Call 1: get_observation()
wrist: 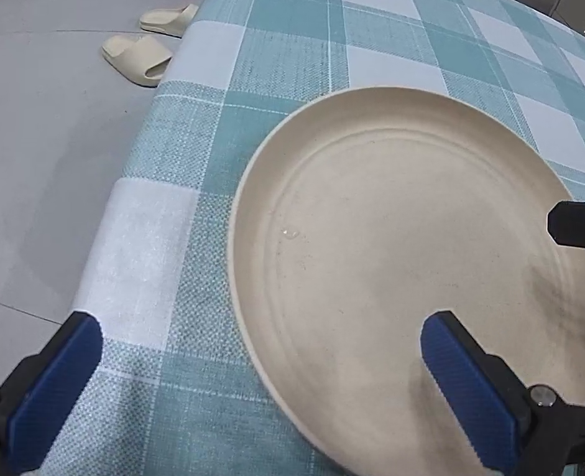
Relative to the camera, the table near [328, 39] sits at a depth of 25.1 cm.
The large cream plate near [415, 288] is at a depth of 16.9 cm.
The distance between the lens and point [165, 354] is 13.7 cm.
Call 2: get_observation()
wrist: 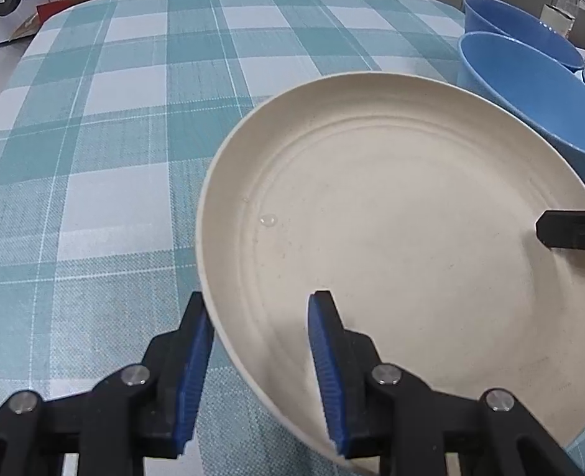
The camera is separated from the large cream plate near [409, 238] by 16.7 cm.
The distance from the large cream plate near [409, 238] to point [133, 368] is 12.8 cm.
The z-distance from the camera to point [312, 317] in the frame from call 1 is 15.4 cm.
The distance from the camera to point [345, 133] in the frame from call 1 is 18.7 cm.
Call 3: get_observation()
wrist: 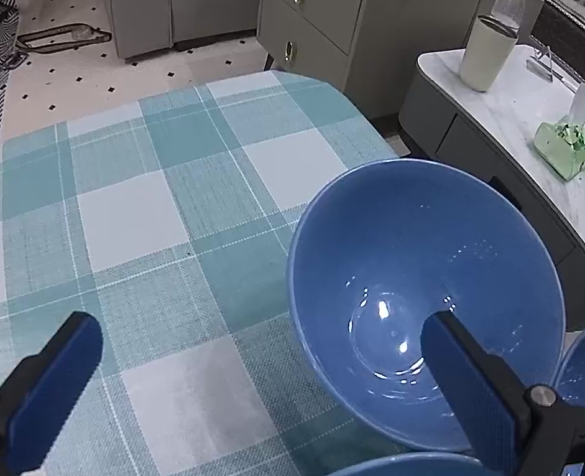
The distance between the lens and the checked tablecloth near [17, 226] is 25.4 cm.
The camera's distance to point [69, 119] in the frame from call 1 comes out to 73.8 cm.
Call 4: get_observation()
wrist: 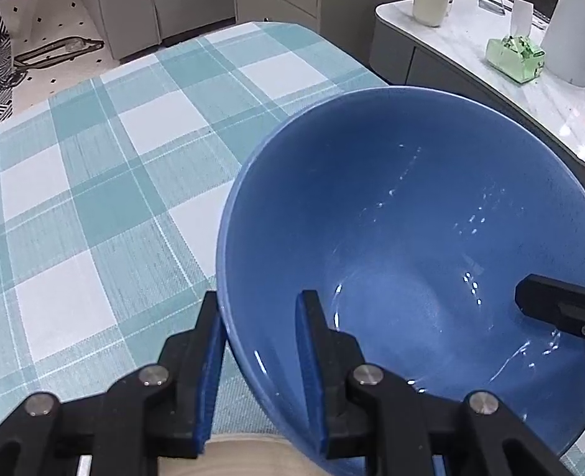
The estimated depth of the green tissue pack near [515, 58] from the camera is 57.0 cm.
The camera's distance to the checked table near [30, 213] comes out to 29.5 cm.
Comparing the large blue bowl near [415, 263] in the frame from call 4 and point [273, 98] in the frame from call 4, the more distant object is point [273, 98] in the frame from call 4.
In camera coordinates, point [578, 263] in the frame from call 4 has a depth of 14.2 cm.
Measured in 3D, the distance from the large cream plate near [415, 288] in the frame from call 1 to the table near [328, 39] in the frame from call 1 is 18.8 cm.
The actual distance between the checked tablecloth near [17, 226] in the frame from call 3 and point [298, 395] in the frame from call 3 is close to 25.3 cm.
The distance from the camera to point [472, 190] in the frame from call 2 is 18.6 cm.
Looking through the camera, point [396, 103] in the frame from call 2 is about 19.4 cm away.
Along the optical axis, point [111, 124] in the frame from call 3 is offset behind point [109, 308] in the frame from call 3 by 8.9 cm.
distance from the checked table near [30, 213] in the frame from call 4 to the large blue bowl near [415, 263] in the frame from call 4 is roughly 32.7 cm
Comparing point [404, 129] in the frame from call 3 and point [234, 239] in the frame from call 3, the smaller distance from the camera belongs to point [234, 239] in the frame from call 3.
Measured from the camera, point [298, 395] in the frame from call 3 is 22.8 cm away.
